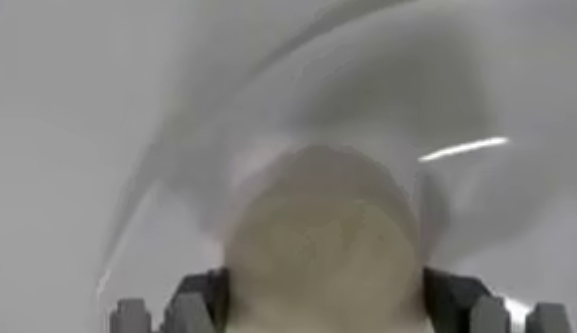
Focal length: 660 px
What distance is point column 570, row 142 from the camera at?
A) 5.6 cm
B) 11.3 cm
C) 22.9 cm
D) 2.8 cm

C

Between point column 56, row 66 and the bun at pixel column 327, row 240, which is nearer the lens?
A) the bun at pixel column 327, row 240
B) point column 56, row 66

A

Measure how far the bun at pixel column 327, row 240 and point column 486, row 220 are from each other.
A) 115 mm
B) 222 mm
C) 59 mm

C

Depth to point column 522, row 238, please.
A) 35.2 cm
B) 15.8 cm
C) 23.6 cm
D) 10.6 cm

C

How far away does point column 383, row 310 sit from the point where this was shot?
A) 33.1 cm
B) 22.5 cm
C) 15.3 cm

B

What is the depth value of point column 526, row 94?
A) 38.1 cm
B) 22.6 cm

B

